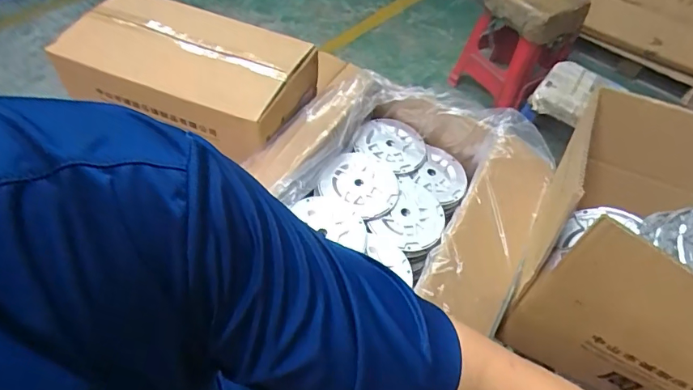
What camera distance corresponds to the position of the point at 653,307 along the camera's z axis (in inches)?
19.89

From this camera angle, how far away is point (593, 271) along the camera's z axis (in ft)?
1.737

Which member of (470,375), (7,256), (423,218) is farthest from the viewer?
(423,218)

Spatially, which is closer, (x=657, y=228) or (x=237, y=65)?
(x=657, y=228)

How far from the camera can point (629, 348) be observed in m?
0.576

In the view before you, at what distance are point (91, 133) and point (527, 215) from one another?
27.65 inches

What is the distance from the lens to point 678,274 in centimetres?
45.9

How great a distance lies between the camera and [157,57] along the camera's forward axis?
899 mm

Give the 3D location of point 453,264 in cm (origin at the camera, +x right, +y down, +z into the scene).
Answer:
(15.0, 9.7, 65.2)

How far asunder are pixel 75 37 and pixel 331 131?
0.523 metres

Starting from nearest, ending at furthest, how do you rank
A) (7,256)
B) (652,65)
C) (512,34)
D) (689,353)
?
(7,256) < (689,353) < (512,34) < (652,65)

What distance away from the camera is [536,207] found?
0.765 metres

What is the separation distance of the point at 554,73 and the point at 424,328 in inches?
61.45

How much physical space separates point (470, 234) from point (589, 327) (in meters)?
0.198

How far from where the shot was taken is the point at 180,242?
0.681ft

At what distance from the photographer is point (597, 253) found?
512 mm

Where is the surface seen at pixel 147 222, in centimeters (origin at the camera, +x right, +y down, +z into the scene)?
(-8.6, 1.2, 20.0)

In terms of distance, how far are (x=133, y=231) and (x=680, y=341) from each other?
57.6cm

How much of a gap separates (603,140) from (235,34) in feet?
2.201

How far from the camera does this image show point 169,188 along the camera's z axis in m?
0.205

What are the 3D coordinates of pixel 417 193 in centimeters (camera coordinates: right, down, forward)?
(12.5, -0.2, 81.8)

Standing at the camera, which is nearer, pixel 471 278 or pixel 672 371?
pixel 672 371

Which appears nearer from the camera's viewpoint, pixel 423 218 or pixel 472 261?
pixel 472 261
